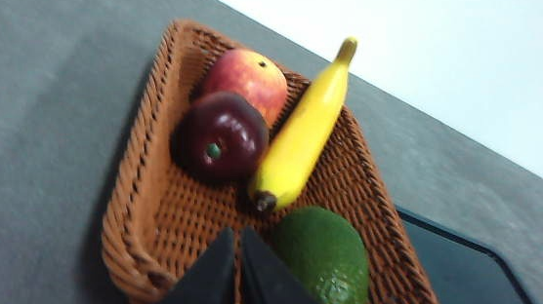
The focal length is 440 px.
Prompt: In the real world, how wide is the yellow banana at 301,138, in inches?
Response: The width across the yellow banana at 301,138 works out to 1.5 in.

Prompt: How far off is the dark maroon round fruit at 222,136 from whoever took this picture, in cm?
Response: Looking through the camera, the dark maroon round fruit at 222,136 is about 28.9 cm away.

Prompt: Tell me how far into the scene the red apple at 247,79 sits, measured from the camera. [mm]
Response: The red apple at 247,79 sits 339 mm from the camera.

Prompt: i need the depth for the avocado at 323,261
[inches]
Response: The range from the camera to the avocado at 323,261 is 9.5 in.

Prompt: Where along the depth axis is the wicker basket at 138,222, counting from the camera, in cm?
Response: Measured from the camera, the wicker basket at 138,222 is 19.1 cm away.

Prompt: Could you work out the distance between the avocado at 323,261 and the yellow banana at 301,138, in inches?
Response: A string stretched from the avocado at 323,261 to the yellow banana at 301,138 would measure 4.9 in.

